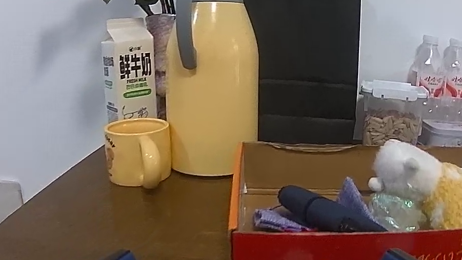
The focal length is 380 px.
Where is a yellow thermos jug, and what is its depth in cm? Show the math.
Position in the image: (212, 98)
Edges: (167, 67), (258, 67)
Apparent size = 258 - 167 = 91 px
Actual size ≈ 13.2 cm
Distance from the camera = focal length * actual size / apparent size = 380 * 13.2 / 91 = 55.1 cm
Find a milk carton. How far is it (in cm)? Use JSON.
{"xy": [129, 61], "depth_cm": 59.2}
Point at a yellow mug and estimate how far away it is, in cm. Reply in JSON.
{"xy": [138, 145], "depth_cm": 49.1}
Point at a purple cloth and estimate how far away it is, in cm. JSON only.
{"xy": [275, 219], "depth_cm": 35.7}
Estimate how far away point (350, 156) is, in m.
0.487
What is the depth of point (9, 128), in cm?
84.5
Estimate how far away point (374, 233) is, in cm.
26.5
